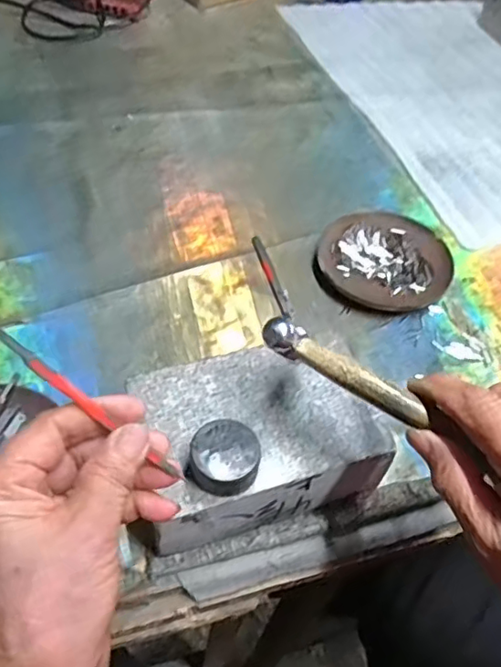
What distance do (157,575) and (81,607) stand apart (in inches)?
5.76

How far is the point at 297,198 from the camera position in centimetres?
56.2

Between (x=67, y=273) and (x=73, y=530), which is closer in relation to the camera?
(x=73, y=530)

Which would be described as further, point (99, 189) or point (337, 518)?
point (99, 189)

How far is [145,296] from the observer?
47.1 cm

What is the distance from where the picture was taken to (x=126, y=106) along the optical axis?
0.64 meters

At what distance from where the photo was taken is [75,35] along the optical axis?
729mm

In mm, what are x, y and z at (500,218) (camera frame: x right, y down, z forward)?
(240, -110, 562)

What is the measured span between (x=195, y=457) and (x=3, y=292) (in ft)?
0.84

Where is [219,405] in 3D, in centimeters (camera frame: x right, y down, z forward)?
(-1.9, 4.4, 34.1)

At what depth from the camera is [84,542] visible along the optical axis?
0.20 meters

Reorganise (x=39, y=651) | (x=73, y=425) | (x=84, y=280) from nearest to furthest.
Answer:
(x=39, y=651) < (x=73, y=425) < (x=84, y=280)

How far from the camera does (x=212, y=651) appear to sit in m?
0.75

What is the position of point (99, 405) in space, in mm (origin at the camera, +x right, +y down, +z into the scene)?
(-65, 31, 242)

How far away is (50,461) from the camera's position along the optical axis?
8.93 inches

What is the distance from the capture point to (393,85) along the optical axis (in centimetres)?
71.0

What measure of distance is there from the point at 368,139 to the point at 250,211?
18.9cm

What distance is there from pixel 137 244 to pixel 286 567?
0.30 m

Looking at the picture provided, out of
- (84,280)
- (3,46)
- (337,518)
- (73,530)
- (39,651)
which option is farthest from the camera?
(3,46)

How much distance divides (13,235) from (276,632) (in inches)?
25.10

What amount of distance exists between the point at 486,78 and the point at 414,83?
9.9 centimetres

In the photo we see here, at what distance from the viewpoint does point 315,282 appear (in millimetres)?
493

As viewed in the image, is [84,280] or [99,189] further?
[99,189]
